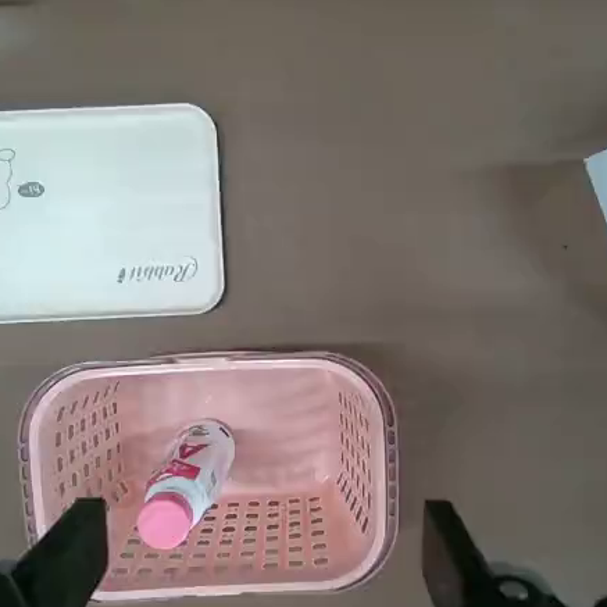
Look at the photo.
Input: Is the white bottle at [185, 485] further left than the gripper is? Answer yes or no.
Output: yes
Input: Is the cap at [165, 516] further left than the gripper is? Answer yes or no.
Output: yes
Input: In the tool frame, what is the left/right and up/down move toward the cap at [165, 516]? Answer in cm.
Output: left: 9 cm, down: 11 cm
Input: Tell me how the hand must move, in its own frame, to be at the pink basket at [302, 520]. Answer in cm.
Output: right: 1 cm, down: 19 cm, forward: 37 cm
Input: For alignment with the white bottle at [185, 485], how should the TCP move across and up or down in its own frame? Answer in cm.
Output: left: 8 cm, down: 10 cm
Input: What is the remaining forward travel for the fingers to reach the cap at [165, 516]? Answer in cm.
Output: 23 cm
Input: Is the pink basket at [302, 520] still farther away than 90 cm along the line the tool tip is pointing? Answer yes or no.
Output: no
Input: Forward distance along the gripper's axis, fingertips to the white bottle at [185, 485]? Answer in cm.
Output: 26 cm
